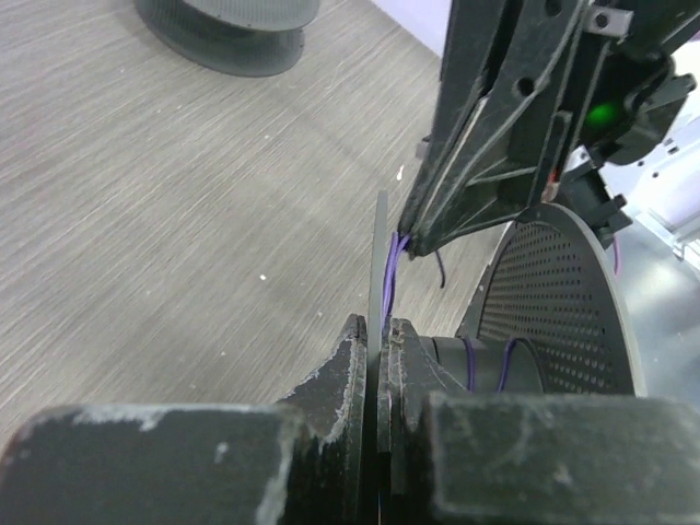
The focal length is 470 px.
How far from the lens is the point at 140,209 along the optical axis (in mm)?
430

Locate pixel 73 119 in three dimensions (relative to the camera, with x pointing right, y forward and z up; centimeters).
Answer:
(-24.9, 44.7, 12.9)

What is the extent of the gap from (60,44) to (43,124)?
0.103m

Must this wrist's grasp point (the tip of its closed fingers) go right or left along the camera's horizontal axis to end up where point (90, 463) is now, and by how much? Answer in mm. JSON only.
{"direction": "left", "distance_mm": 26}

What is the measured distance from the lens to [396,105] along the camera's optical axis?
64.7 cm

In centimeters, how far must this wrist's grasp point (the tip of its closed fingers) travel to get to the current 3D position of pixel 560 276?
6.5

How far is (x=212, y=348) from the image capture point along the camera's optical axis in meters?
0.396

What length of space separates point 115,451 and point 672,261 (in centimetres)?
90.2

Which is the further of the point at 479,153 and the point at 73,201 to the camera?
the point at 73,201

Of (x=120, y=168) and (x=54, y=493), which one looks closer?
(x=54, y=493)

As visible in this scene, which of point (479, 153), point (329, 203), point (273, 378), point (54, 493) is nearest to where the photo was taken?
point (54, 493)

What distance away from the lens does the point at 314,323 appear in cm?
44.1

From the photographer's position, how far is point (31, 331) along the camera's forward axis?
1.159 feet

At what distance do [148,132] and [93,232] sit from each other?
0.122 m

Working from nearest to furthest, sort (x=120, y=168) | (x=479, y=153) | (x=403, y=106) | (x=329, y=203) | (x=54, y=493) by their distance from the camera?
(x=54, y=493)
(x=479, y=153)
(x=120, y=168)
(x=329, y=203)
(x=403, y=106)

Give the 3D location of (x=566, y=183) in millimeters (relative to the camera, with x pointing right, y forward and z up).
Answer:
(232, 489, 85)

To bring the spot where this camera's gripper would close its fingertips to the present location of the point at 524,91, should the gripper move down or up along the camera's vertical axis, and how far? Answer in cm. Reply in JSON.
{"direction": "up", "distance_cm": 9.1}

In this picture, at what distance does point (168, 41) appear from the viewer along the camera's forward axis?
0.534 metres

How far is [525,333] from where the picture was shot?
17.5cm

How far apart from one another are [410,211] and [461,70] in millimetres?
68

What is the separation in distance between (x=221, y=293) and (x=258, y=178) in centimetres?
13.7

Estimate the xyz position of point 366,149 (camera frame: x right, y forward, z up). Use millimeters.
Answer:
(22, 583, 139)

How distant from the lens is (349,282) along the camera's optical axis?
1.567ft

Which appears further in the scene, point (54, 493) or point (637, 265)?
point (637, 265)

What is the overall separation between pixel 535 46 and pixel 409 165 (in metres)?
0.414

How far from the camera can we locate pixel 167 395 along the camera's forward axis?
36.6cm

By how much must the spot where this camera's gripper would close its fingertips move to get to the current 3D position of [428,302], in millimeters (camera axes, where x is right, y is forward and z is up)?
(76, 355, -24)
